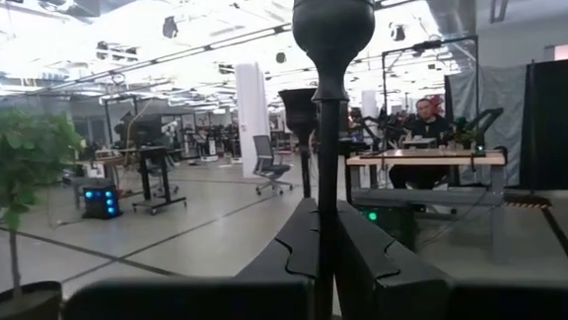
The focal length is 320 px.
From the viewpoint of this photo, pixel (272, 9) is 485 centimeters away.
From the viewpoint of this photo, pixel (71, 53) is 514 centimeters away.
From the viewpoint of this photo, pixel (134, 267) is 300 centimeters away.
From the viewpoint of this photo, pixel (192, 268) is 284 centimeters away.
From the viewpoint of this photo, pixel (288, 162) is 558 centimeters away.
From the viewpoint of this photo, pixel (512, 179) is 442 centimeters away.
